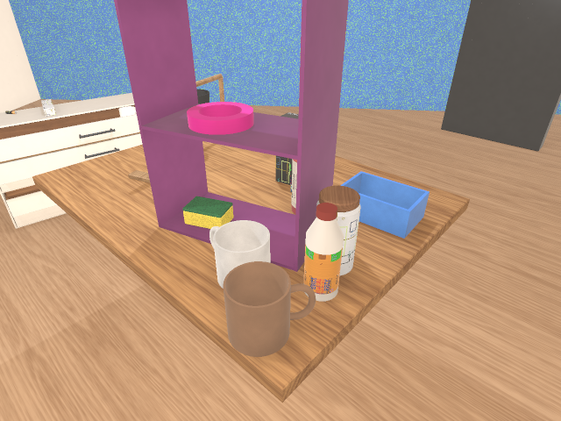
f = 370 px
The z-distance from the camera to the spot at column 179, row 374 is 1.174 m.
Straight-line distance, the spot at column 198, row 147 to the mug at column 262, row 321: 0.472 m.
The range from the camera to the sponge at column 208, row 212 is 0.731 m.
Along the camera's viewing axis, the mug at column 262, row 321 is 0.464 m out.
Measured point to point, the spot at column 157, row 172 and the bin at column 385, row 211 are 0.453 m apart.
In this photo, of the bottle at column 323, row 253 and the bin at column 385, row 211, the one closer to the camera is the bottle.
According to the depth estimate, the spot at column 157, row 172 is 0.715 m from the camera.
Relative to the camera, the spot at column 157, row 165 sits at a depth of 0.710 m.
